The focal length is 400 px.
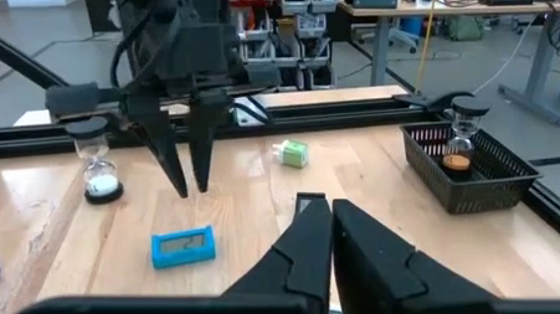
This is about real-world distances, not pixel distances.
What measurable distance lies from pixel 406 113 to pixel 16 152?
24.42 inches

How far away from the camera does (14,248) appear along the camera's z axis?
438mm

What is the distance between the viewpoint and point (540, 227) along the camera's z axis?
1.457 feet

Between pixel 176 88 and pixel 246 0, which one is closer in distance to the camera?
pixel 176 88

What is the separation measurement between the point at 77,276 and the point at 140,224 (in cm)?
8.7

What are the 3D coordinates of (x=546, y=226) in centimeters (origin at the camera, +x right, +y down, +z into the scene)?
(30.1, 7.9, 44.6)

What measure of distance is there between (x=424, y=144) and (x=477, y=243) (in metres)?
0.183

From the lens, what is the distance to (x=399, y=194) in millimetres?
508

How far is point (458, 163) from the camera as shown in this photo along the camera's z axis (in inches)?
21.10

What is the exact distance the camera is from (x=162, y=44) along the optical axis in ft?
0.927

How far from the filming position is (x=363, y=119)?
67.5 centimetres

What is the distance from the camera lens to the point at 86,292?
1.255 ft

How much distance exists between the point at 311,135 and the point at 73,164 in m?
0.358

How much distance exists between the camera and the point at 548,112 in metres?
2.635

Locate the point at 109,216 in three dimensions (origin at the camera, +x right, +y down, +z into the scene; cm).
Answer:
(-20.1, 7.1, 48.3)

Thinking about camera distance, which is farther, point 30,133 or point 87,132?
point 30,133

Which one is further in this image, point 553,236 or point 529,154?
point 529,154

